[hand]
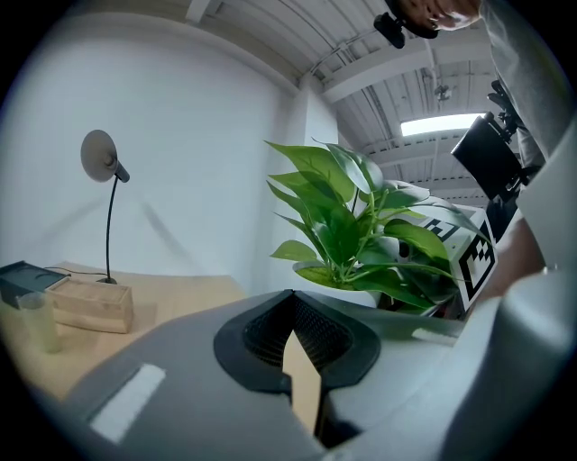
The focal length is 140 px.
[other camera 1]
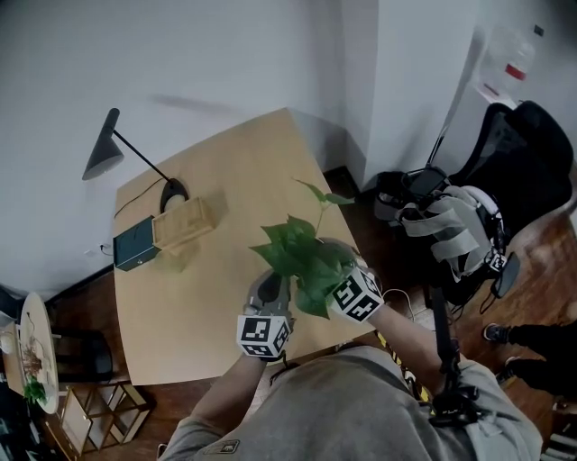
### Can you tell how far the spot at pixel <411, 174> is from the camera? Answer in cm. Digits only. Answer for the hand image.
283.3

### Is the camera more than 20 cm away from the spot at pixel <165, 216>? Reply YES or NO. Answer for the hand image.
YES

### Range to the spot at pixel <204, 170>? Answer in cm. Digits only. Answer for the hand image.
65.7

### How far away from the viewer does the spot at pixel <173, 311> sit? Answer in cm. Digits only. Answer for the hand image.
29.7

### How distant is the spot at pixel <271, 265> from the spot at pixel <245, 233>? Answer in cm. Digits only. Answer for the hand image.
29.6

